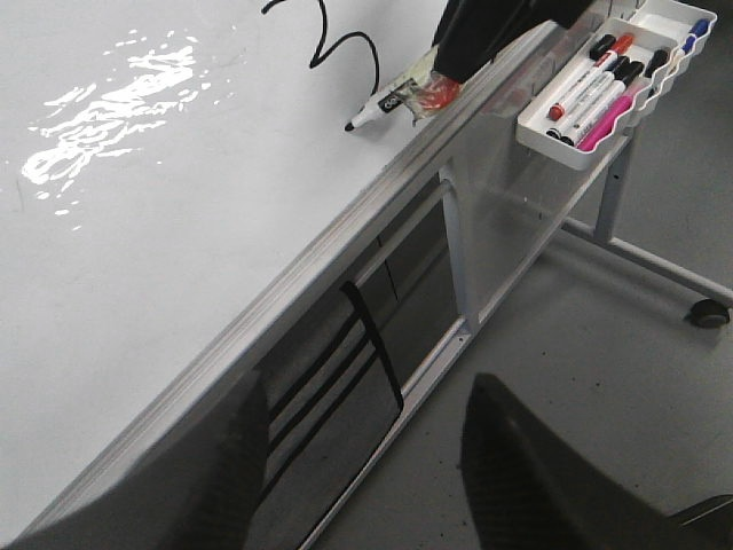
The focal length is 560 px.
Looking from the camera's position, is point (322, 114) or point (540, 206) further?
point (540, 206)

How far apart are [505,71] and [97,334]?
0.326 m

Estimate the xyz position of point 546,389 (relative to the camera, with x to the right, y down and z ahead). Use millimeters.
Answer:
(352, 268, 1113)

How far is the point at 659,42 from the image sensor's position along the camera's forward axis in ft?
2.021

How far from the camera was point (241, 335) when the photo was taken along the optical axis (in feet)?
1.096

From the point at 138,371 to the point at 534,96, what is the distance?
465mm

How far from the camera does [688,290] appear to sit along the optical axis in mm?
1176

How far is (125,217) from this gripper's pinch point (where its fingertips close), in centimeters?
22.6

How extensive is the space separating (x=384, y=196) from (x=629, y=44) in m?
0.420

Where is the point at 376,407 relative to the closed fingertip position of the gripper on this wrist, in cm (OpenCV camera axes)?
(1.0, 13.3, 48.7)

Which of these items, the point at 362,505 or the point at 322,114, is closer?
the point at 322,114

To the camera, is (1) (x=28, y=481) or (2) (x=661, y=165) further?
(2) (x=661, y=165)

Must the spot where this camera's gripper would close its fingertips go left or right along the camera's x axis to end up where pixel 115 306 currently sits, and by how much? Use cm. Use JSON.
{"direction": "left", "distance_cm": 13.1}

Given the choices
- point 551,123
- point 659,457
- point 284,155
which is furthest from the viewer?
point 659,457

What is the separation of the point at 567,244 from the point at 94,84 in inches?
45.92

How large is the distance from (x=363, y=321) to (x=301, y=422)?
0.334ft

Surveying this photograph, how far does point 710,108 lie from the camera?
56.33 inches

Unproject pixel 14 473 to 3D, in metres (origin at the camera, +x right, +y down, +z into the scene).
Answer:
(-0.173, 0.108, 0.278)

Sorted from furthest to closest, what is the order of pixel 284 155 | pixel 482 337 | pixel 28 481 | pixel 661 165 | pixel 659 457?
pixel 661 165
pixel 482 337
pixel 659 457
pixel 284 155
pixel 28 481

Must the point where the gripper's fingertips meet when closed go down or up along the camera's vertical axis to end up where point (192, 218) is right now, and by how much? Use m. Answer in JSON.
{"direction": "up", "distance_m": 0.052}

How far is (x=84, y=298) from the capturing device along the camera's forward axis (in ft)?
0.948

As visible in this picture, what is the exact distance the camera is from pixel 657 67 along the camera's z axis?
604 mm

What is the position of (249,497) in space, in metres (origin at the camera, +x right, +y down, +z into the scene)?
(-0.021, 0.043, 0.099)

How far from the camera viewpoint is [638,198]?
4.328ft

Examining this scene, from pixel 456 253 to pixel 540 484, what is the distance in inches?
21.23

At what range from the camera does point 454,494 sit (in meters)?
1.028

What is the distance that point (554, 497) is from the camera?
7.2 centimetres
